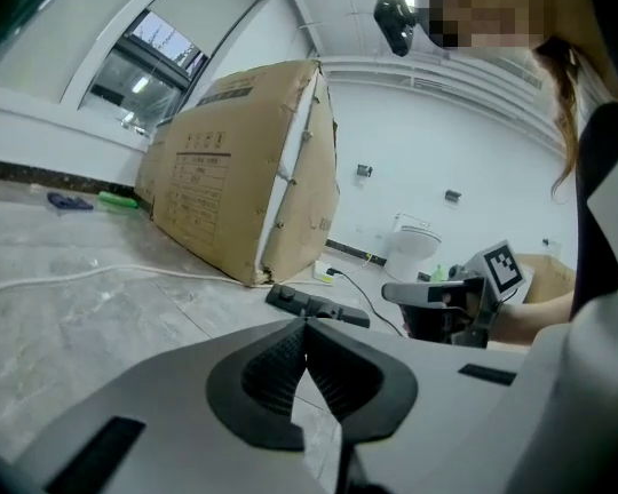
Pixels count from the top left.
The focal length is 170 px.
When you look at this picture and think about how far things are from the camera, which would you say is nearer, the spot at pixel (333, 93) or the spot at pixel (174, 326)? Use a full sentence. In the comparison between the spot at pixel (333, 93) and the spot at pixel (174, 326), the closer to the camera is the spot at pixel (174, 326).
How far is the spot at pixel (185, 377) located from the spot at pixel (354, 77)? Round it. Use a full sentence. The vector from the spot at pixel (185, 377) to the spot at pixel (354, 77) has a length of 334 cm.
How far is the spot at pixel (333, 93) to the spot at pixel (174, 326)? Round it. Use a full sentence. The distance separating the spot at pixel (333, 93) and the spot at pixel (174, 326) is roughly 315 cm.
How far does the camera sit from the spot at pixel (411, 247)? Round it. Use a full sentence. The range from the camera to the spot at pixel (411, 247) is 126 cm.
